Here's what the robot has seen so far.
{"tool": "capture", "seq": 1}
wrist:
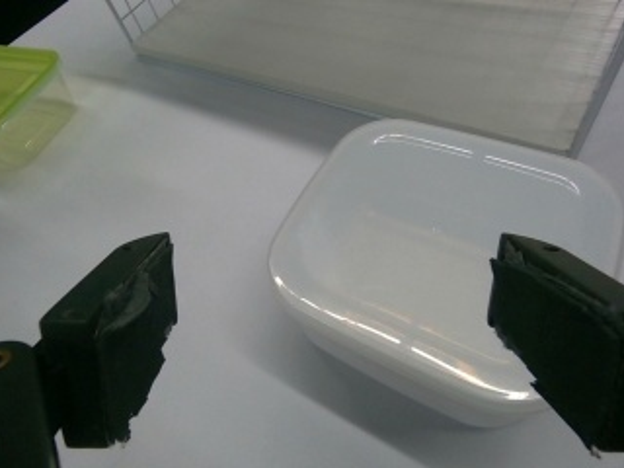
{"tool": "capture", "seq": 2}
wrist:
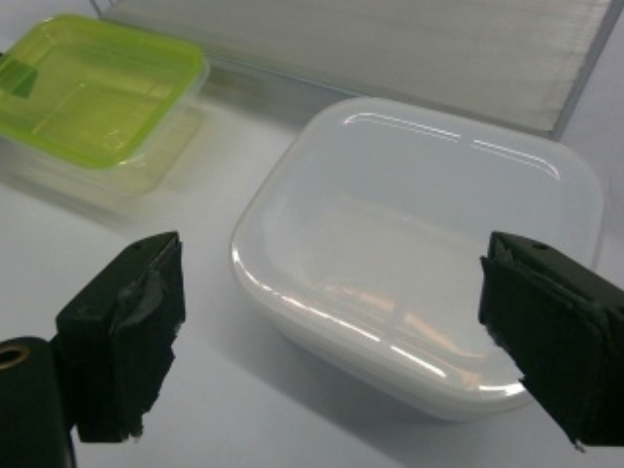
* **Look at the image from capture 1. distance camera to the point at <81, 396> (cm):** 6.4
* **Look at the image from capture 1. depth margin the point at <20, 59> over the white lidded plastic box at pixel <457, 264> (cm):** 12.3
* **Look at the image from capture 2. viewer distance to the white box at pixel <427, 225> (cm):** 23.4
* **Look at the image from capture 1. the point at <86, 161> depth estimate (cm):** 34.3
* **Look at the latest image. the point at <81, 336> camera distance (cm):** 6.3
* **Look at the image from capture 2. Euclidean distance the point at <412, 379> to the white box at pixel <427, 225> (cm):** 11.5
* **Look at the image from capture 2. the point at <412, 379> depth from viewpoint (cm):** 13.5
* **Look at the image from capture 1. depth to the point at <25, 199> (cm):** 32.9
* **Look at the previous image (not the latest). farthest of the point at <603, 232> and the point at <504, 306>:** point at <603, 232>
